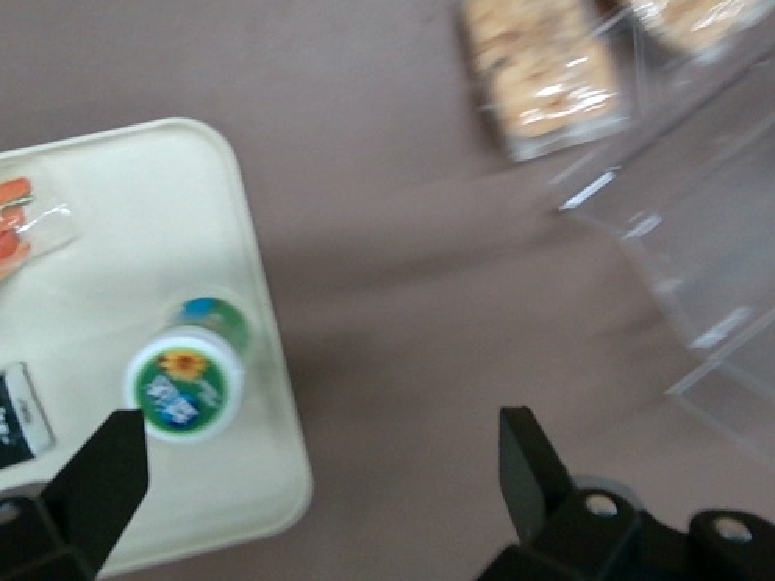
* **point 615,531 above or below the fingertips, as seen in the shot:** Below.
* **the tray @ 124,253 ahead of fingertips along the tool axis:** 8.1 inches.
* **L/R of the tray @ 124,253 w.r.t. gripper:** Left.
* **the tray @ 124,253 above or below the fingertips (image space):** Above.
